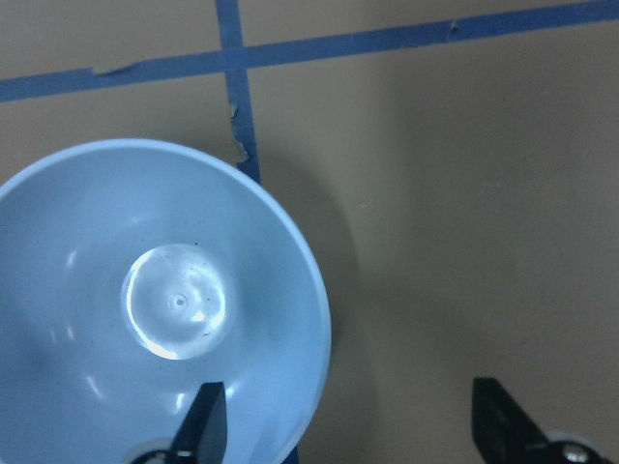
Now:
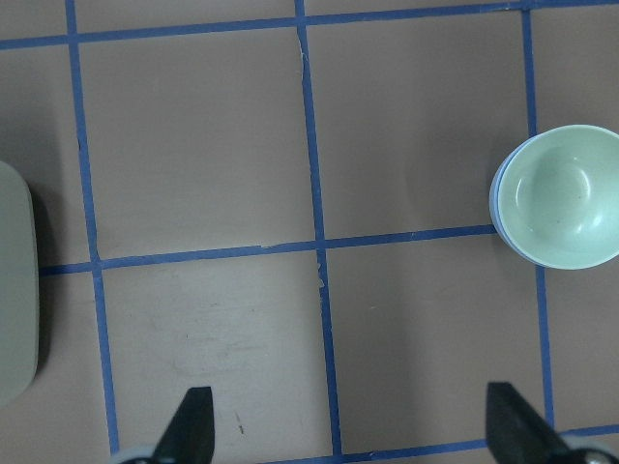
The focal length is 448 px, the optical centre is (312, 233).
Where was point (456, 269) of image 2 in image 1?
[562, 105]
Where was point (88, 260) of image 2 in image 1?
out of view
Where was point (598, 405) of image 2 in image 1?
out of view
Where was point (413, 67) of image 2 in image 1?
out of view
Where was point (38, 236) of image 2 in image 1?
out of view
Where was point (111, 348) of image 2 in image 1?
out of view
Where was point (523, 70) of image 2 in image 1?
out of view
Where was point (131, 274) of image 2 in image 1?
out of view
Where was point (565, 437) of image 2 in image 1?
on the gripper
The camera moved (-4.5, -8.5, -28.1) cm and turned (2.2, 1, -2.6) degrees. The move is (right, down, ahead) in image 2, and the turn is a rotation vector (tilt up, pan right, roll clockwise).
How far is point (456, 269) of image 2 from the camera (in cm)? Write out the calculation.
Match in image 1: (562, 105)
Lens distortion: small
With the camera's turn undone = (562, 105) rotated by (-2.2, -1, 2.6) degrees = (555, 136)
Parallax in y = 136 − 269 = -133 px
Pixels from centre = 136 − 233 = -97 px
Depth = (focal length × move down − pixels from centre × move ahead) / parallax = (448 × (-8.5) − (-97) × (-28.1)) / (-133) = (-3808 − 2725.7) / (-133) = -6533.7 / (-133) = 49.1 cm
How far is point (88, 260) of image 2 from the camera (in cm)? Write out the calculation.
Match in image 1: out of view, so can't triangulate
Estimated depth ≈ 47.6 cm
